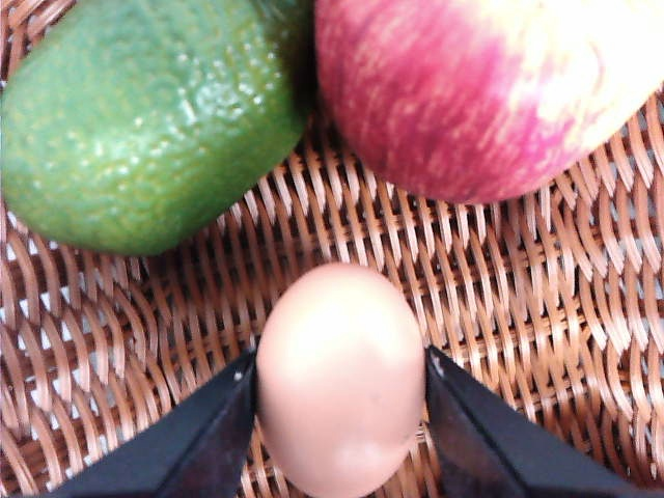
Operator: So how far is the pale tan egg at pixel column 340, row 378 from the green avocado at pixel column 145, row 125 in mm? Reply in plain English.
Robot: Best guess: 67 mm.
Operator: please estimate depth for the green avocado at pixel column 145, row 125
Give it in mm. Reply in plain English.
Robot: Somewhere near 92 mm.
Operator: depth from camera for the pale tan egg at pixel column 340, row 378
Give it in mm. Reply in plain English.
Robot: 108 mm or so.
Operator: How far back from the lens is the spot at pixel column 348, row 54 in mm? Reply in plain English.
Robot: About 82 mm from the camera.
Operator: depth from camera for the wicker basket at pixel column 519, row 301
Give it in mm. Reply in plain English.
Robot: Depth: 143 mm.
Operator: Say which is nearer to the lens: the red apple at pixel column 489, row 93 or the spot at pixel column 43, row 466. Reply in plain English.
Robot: Should be the red apple at pixel column 489, row 93.
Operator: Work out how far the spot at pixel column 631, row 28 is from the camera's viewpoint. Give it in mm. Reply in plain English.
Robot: 74 mm or so.
